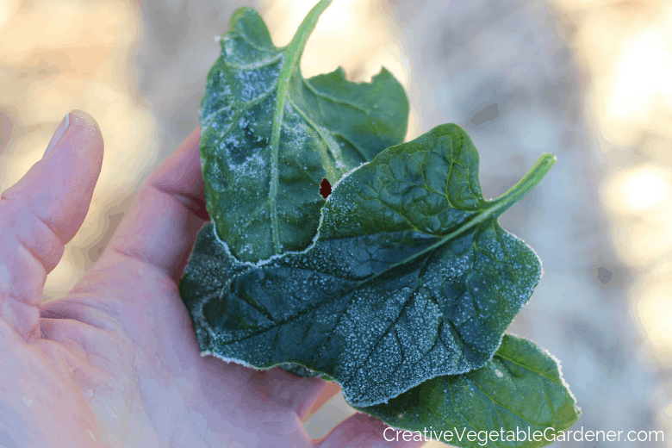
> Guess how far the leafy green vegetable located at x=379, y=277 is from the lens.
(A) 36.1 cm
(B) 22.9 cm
B
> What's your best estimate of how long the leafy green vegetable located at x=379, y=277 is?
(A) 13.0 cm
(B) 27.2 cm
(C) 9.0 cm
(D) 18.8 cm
A
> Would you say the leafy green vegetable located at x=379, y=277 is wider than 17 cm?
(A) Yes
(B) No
B
